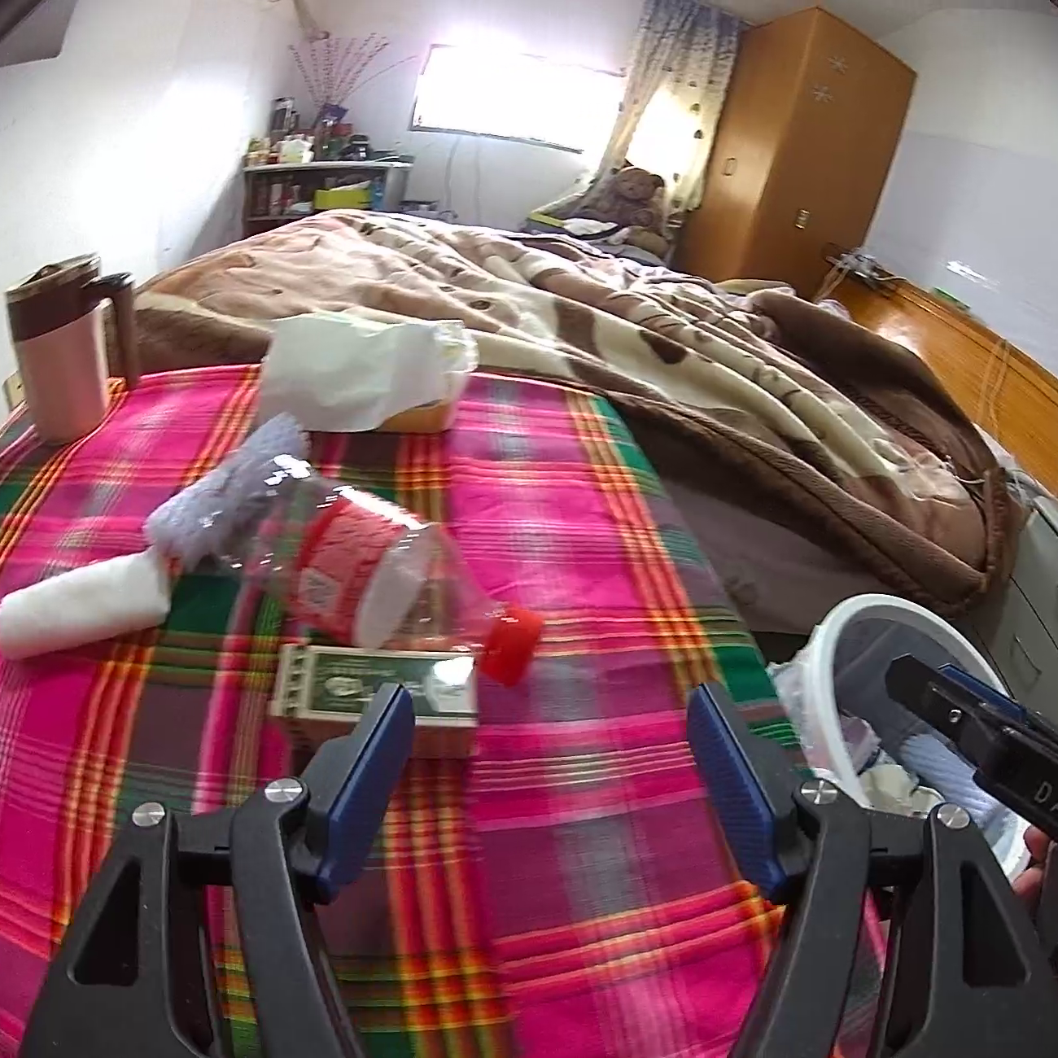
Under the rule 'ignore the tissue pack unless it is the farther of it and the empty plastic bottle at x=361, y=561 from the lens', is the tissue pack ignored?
no
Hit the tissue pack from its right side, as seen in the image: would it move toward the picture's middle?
no
